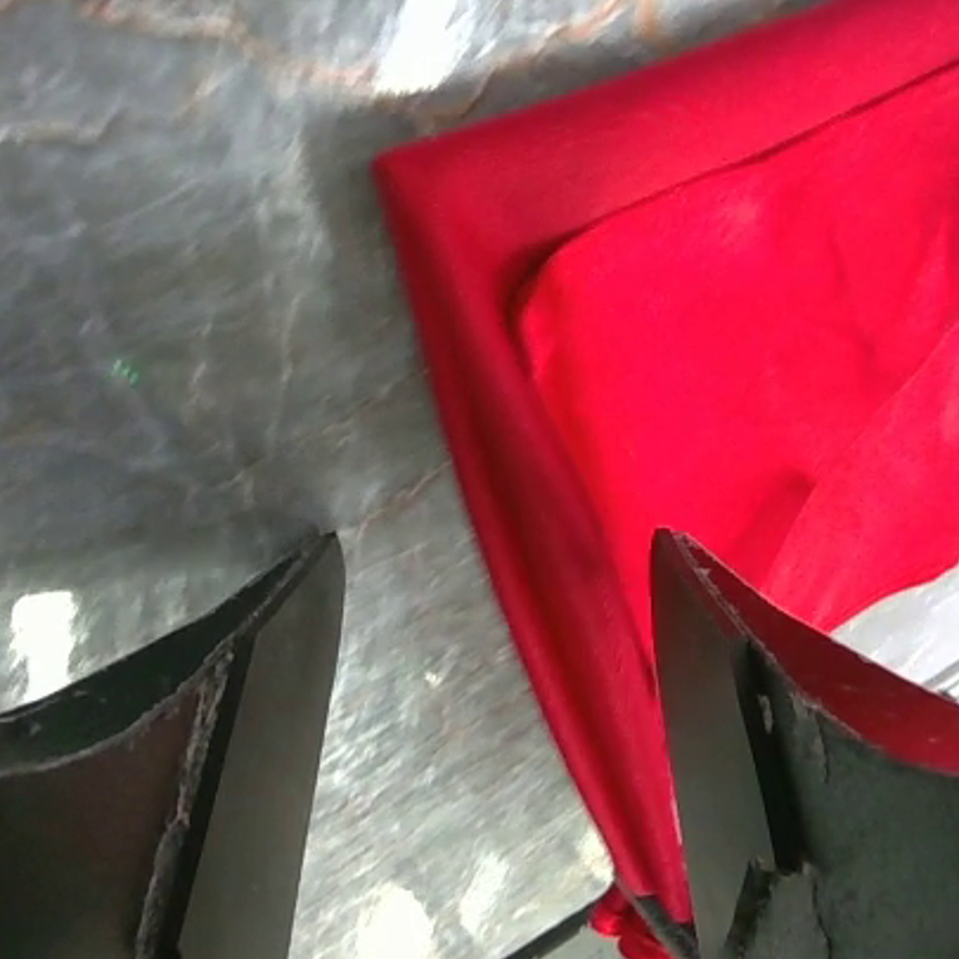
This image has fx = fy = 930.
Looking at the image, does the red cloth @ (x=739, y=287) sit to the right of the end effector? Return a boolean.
true
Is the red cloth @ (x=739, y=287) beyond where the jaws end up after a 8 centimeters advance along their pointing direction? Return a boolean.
false
